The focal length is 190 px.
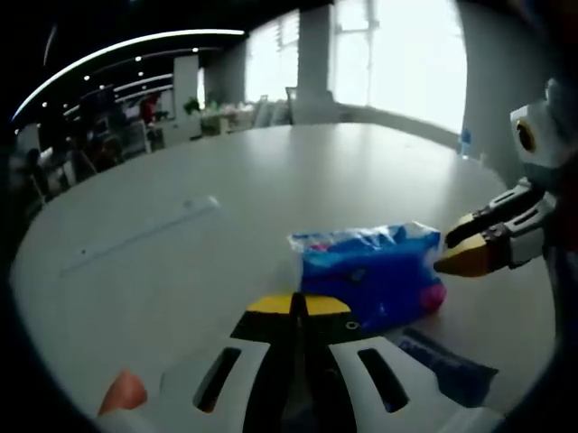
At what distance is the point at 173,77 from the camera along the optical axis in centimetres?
320.0

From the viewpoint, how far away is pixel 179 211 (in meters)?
0.243

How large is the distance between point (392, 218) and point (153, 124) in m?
2.936

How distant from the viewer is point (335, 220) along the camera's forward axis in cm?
23.8

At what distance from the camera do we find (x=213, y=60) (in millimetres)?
3990

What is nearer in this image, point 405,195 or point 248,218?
point 248,218

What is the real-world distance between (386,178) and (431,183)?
0.422 feet

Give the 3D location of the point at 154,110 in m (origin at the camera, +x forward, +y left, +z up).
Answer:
(3.346, 3.594, 2.553)

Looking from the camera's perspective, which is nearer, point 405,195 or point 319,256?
point 319,256

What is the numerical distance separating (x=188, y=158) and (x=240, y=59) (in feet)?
14.282

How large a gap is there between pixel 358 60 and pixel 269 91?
6.133ft

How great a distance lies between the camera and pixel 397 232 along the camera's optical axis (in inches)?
6.11

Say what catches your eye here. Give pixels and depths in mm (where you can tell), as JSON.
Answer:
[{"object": "bag", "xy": [446, 361]}, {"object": "long thin strip", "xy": [135, 236], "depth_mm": 188}, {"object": "blue packet", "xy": [369, 271], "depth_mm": 116}, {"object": "white table", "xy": [271, 179], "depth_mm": 340}]

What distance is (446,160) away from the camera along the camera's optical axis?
650mm

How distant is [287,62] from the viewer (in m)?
2.479

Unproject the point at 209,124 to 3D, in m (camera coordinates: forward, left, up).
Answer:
(3.132, 1.665, 1.673)

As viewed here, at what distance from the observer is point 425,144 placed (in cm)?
94.7
